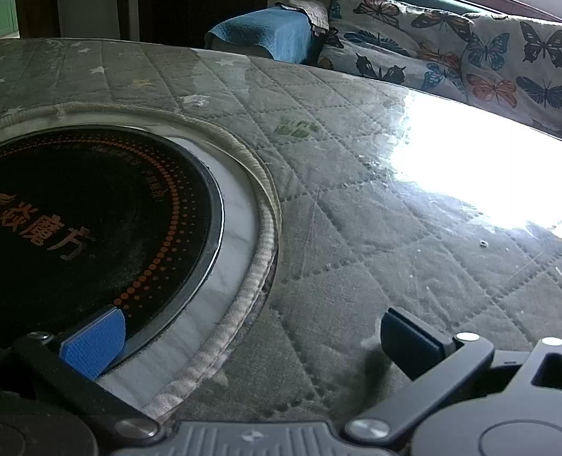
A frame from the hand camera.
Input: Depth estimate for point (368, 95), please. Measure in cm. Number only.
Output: 37.0
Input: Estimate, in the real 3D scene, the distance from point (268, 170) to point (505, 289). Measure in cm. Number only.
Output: 15.9
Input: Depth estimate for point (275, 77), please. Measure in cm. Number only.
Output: 38.9
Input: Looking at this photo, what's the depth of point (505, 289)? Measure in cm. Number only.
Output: 18.3
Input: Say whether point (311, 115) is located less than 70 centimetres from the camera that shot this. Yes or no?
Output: Yes
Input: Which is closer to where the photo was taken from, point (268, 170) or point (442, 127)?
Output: point (268, 170)
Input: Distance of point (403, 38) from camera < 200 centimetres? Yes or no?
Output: Yes
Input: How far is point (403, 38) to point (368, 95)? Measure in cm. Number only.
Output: 127.1
